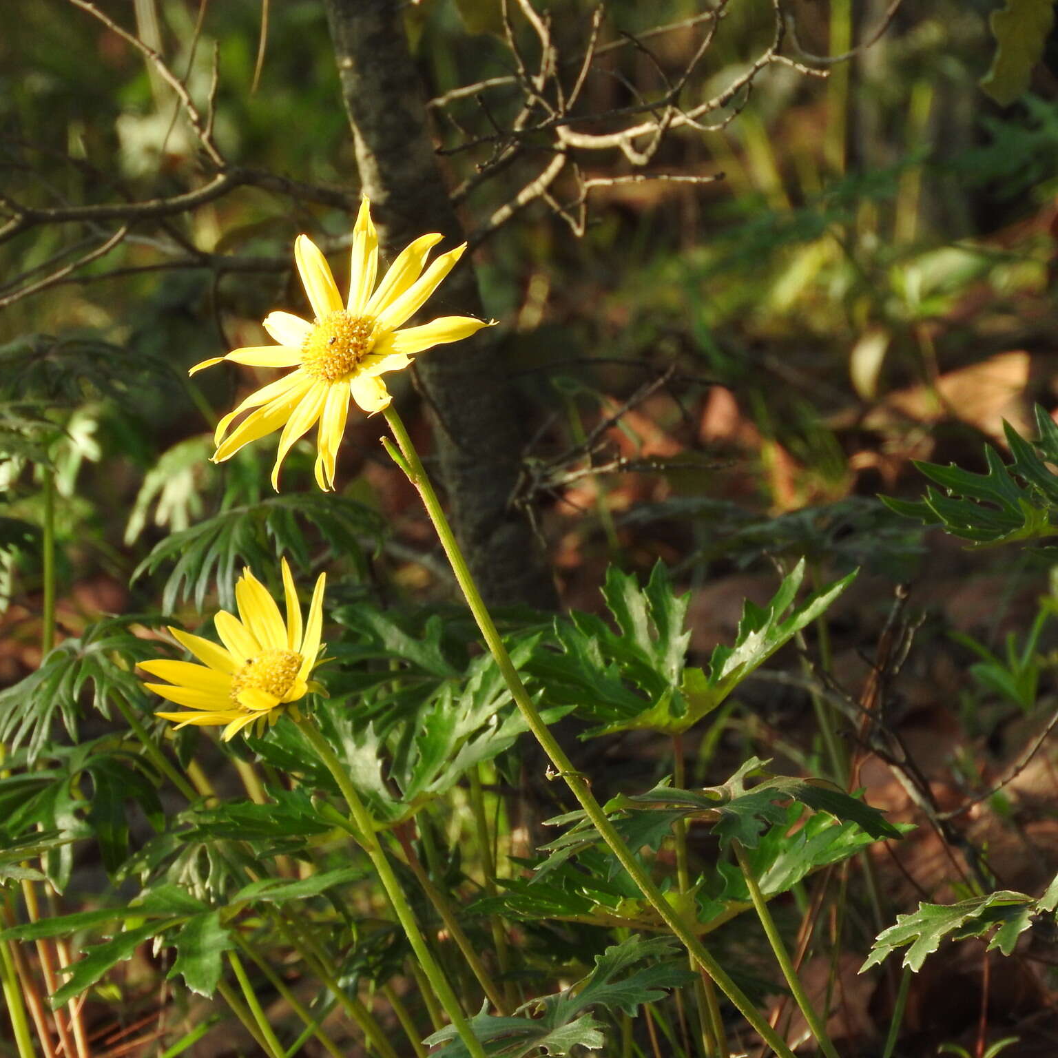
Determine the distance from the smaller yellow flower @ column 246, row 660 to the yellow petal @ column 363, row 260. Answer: The distance of the smaller yellow flower @ column 246, row 660 from the yellow petal @ column 363, row 260 is about 8.0cm.
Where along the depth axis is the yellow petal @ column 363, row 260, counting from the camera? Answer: The scene depth at the yellow petal @ column 363, row 260 is 37.9cm.
